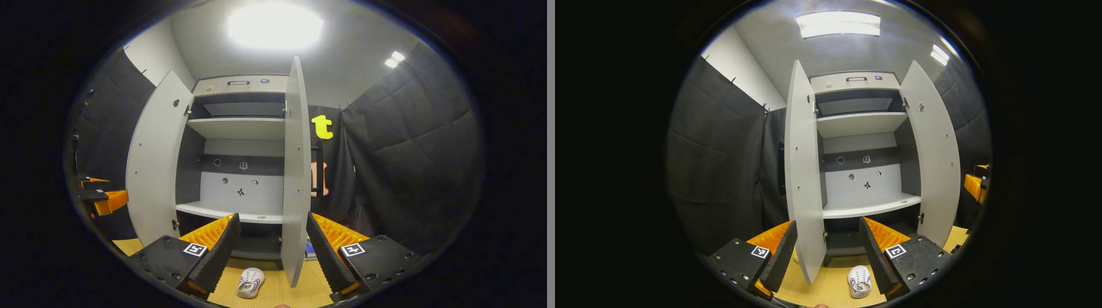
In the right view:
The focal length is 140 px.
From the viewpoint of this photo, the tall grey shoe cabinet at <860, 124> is 0.63 m away.
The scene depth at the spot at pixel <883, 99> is 0.66 m.
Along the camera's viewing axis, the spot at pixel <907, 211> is 0.60 m out.
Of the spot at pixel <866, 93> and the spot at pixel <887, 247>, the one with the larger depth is the spot at pixel <866, 93>.
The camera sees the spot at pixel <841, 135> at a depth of 0.77 m.
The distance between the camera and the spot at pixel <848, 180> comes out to 0.72 m.
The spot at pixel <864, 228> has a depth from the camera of 0.12 m.
